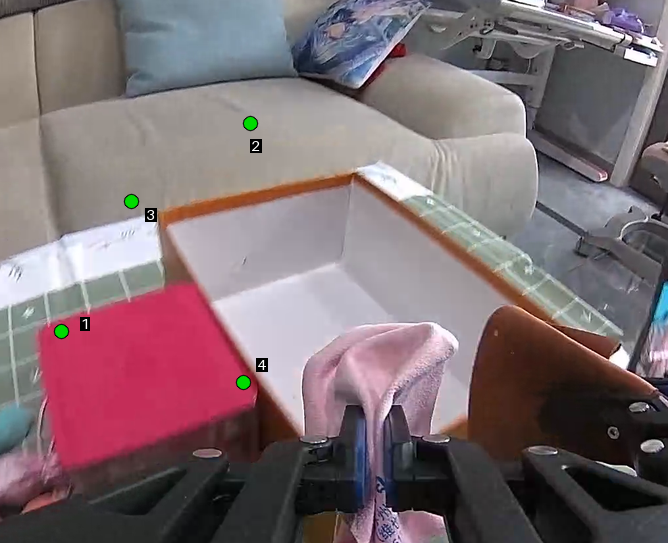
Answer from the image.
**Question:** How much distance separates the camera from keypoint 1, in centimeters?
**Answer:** 28.0 cm

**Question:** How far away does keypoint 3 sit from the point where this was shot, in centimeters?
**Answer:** 66.7 cm

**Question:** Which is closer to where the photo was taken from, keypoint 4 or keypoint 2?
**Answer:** keypoint 4

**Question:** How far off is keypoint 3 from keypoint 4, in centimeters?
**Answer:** 50.0 cm

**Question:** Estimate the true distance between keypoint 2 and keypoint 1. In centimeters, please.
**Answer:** 66.9 cm

